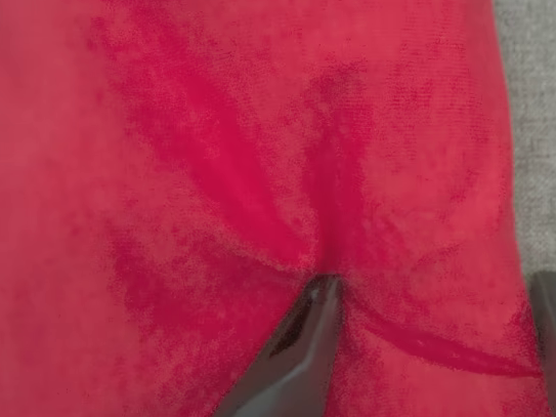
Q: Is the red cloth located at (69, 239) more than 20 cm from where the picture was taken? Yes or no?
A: No.
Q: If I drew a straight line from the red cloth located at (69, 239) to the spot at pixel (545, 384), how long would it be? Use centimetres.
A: 10 cm.
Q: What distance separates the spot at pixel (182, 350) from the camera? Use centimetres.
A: 11 cm.
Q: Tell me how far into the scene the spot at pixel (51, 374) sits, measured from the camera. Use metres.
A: 0.11 m.
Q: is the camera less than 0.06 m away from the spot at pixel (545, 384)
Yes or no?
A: No.
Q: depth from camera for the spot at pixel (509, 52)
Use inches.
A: 4 in.
